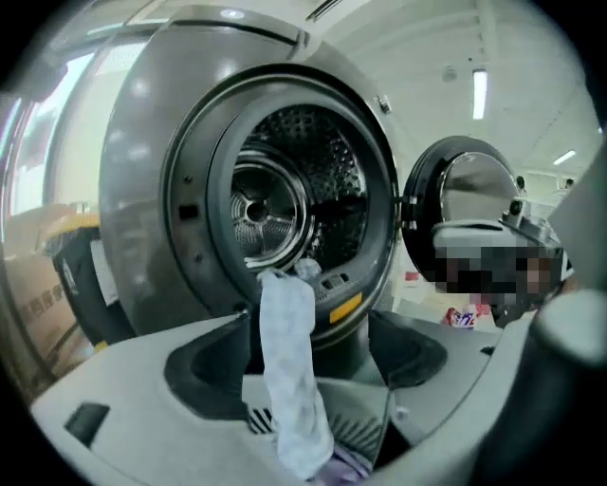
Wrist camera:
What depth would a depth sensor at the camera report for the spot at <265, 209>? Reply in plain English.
In this image, the depth of the spot at <265, 209> is roughly 0.606 meters.
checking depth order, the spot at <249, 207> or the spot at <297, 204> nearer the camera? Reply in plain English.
Of the spot at <249, 207> and the spot at <297, 204>, the camera is closer to the spot at <249, 207>.
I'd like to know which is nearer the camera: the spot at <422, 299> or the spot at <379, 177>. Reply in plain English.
Weighing the spot at <422, 299> against the spot at <379, 177> for camera distance, the nearer is the spot at <379, 177>.
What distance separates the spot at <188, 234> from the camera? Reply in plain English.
The spot at <188, 234> appears at a camera distance of 0.105 meters.
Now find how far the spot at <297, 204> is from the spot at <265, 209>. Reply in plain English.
The actual distance between the spot at <265, 209> and the spot at <297, 204> is close to 0.171 meters.
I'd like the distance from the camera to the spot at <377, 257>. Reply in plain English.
The distance between the lens and the spot at <377, 257> is 0.353 meters.
